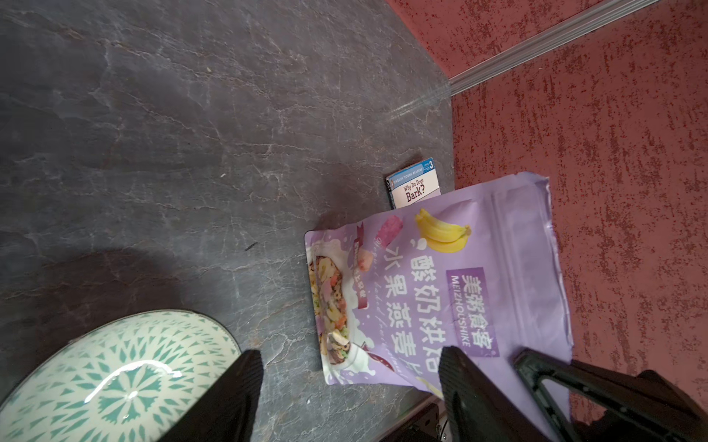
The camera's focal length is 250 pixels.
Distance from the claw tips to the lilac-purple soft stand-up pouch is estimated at 11.4 cm.
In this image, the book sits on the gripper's right.
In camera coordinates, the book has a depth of 47.4 cm.
